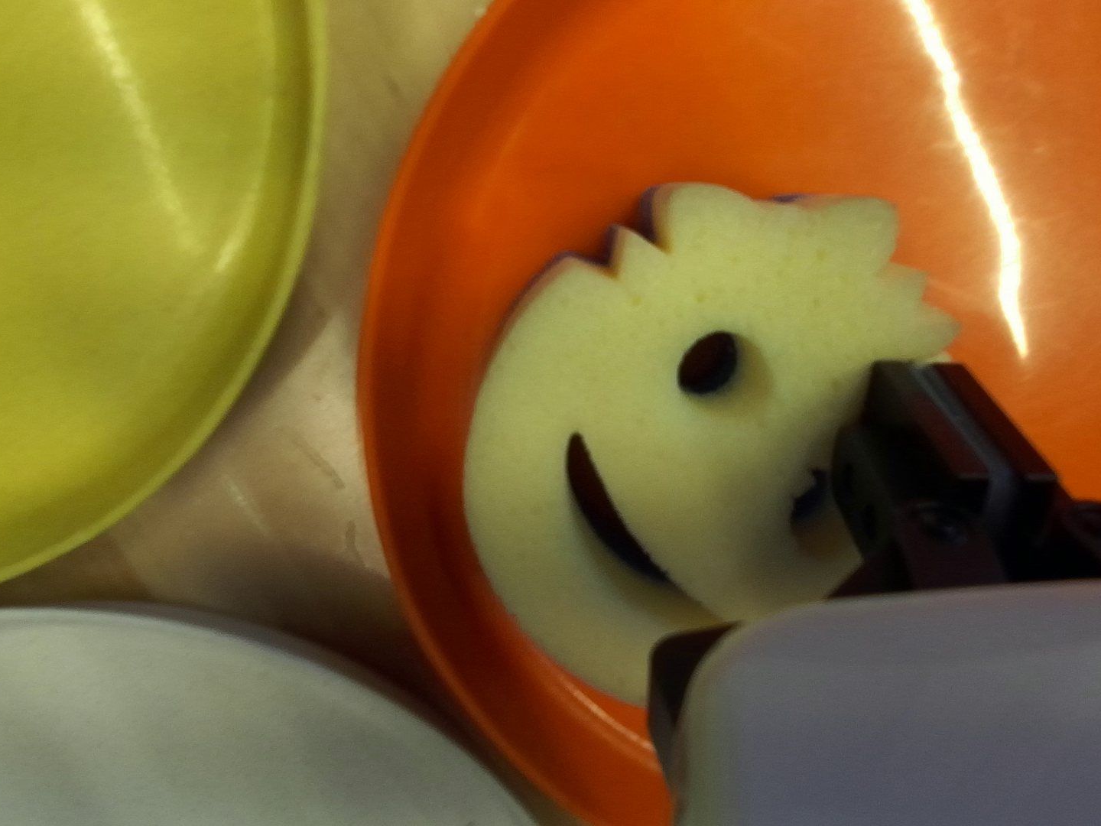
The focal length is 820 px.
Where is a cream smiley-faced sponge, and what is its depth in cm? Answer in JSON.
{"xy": [757, 459], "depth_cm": 15.6}
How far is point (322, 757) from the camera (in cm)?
21.1
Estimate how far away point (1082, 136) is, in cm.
17.8
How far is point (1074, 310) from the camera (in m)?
0.189
